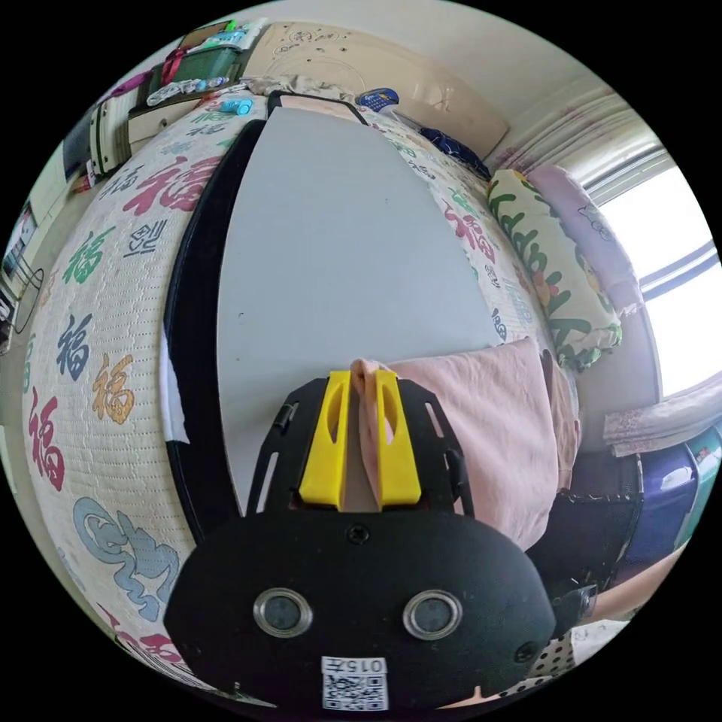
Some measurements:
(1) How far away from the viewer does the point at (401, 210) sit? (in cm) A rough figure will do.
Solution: The point at (401, 210) sits about 38 cm away.
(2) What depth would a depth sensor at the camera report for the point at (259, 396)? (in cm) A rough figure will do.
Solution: Maybe 18 cm.
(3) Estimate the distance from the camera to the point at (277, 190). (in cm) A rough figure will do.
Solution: Estimated at 25 cm.
